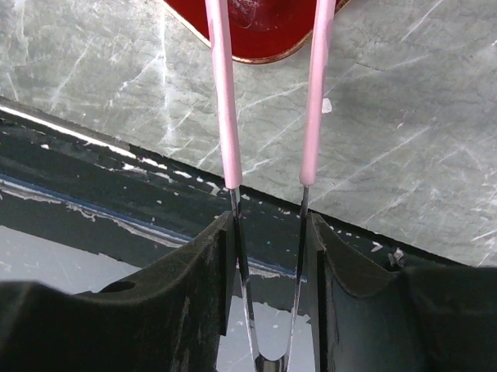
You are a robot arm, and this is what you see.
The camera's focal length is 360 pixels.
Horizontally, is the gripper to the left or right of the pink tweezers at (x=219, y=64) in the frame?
right
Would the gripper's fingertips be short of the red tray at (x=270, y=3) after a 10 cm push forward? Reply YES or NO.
NO
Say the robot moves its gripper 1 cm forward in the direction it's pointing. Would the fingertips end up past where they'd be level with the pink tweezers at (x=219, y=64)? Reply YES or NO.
NO
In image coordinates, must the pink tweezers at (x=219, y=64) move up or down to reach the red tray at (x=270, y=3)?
up
